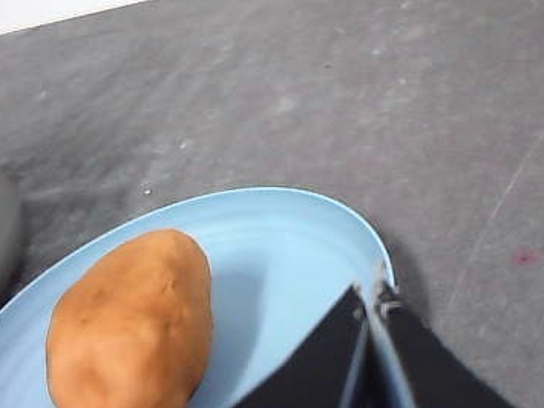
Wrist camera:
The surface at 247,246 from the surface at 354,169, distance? Around 8.0 cm.
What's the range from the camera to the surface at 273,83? Around 52.8 cm.
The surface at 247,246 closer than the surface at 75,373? No
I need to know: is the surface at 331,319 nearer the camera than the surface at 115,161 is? Yes
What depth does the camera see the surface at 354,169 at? It's about 39.5 cm away.
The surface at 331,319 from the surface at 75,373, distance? Somewhere around 17.5 cm.
